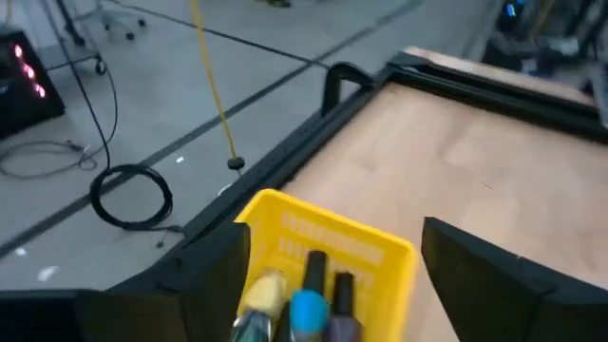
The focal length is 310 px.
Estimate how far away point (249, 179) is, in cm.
28.7
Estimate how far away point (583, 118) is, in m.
0.408
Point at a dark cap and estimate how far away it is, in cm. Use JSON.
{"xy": [313, 283], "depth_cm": 20.0}
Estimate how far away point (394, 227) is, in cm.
27.3
